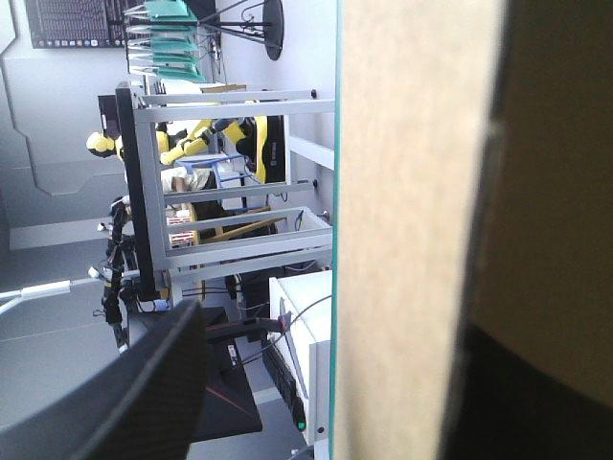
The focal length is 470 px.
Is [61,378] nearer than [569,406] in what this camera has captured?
No

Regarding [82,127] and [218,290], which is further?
[82,127]

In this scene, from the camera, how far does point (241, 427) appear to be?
5.047 feet

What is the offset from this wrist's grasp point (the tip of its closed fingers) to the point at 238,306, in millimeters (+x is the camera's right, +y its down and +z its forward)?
(-395, 567, 2727)

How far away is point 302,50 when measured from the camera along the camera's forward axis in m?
2.484

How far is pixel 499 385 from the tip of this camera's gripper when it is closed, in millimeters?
53

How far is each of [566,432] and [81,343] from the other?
418.8 cm

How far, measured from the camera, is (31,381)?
11.067 ft

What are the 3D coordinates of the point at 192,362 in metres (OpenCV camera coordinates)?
(-0.024, 0.034, 0.102)

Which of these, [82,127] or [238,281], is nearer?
[238,281]

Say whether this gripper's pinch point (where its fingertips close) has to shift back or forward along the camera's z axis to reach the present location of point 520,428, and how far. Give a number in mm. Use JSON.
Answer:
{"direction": "back", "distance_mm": 56}

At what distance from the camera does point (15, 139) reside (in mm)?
4651

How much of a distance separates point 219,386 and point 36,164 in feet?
13.064

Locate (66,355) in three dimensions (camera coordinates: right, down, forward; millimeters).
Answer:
(-1782, 1118, 3604)

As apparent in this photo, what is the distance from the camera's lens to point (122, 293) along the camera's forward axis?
7.115 ft

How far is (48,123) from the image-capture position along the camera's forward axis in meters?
4.656

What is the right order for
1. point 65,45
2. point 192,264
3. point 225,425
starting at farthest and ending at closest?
point 65,45 → point 192,264 → point 225,425

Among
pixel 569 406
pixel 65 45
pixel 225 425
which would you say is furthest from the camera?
pixel 65 45

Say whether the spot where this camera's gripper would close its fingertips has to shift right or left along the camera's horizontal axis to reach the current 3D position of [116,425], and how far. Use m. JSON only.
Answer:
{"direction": "left", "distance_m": 0.028}

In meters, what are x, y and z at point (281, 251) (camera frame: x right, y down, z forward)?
(-0.109, 0.219, 2.305)

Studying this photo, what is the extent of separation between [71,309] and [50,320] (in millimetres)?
186

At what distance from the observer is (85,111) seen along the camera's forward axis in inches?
184.44

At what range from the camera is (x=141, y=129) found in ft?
6.174

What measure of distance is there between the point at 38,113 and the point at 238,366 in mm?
3924

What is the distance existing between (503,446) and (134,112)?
191.4 centimetres

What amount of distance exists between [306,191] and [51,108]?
126.01 inches

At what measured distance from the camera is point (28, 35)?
4.456 meters
